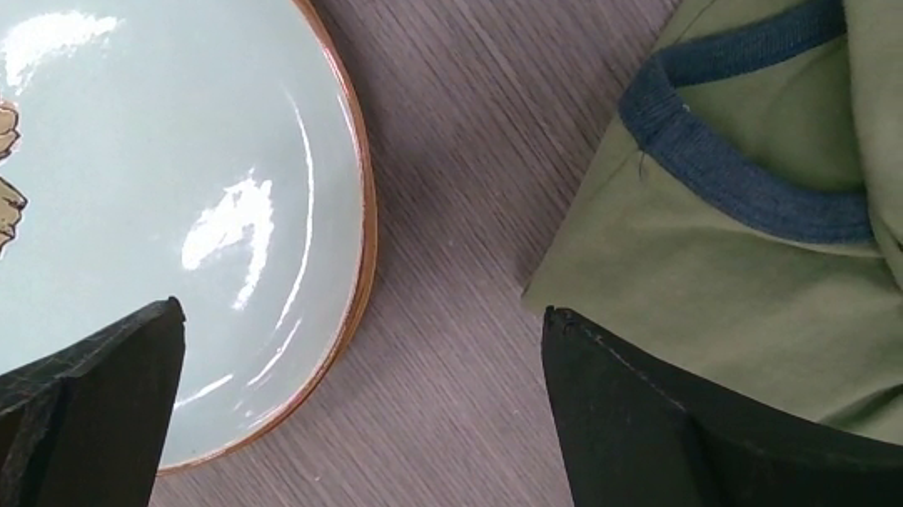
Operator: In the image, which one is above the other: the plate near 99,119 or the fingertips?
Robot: the plate near 99,119
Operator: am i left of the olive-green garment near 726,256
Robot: yes
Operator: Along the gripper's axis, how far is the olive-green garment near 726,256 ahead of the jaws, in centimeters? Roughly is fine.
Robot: 5 centimeters
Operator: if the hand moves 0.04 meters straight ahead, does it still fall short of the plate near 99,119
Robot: yes
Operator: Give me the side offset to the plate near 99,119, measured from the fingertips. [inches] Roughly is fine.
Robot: 3 inches left
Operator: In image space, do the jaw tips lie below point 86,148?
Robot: yes
